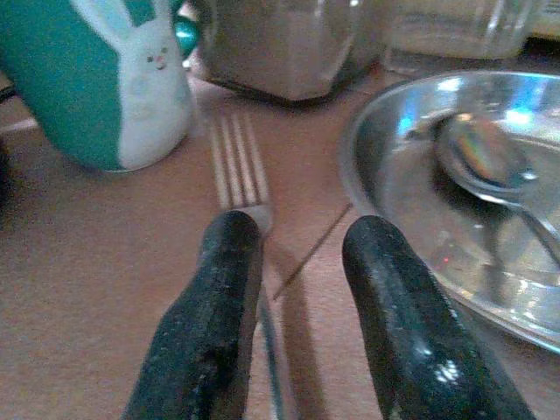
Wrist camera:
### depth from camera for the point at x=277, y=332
approximately 12 cm

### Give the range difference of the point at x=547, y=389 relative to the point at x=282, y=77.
approximately -10 cm

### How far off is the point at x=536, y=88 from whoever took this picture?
approximately 17 cm

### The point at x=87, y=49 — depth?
approximately 14 cm

